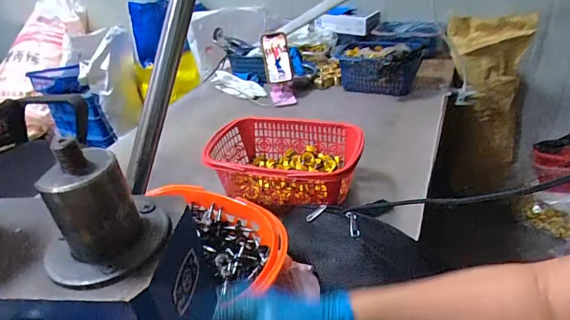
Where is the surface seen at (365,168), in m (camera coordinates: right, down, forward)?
(0.169, 0.017, 0.833)

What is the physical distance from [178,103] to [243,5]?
1.998 feet

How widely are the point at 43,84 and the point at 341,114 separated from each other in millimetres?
1357

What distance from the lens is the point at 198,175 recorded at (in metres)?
0.89

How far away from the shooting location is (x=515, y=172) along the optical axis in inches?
57.80

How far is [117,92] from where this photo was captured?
164.8cm

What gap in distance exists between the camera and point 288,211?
712 millimetres

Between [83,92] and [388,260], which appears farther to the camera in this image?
[83,92]

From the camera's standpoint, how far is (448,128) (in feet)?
4.43

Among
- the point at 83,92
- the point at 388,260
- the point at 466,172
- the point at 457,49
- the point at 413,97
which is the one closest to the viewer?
the point at 388,260

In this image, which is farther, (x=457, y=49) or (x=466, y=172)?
(x=466, y=172)

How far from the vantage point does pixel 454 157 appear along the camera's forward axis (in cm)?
141.5

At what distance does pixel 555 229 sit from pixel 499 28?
71.2cm

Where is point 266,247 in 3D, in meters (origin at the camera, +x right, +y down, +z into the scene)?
(-0.025, 0.116, 0.523)

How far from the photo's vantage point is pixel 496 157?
4.732 feet

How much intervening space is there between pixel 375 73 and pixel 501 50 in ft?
1.53

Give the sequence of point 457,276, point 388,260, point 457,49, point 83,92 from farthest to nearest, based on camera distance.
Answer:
point 83,92, point 457,49, point 388,260, point 457,276

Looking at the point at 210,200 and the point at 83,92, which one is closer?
the point at 210,200

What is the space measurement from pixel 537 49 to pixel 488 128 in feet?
0.95

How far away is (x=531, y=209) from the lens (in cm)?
139.8

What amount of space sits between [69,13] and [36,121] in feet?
1.81

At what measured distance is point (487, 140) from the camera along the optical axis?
1.41 metres

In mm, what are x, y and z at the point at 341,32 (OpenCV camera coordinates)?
(210, -472, 1460)
